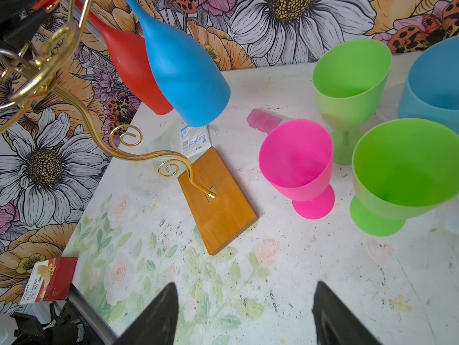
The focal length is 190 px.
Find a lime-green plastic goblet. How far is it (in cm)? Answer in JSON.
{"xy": [351, 71], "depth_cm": 26.5}
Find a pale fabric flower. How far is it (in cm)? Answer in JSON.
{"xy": [119, 274], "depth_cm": 48.9}
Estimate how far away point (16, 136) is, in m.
0.526
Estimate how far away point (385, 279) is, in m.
0.277
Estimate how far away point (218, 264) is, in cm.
39.1
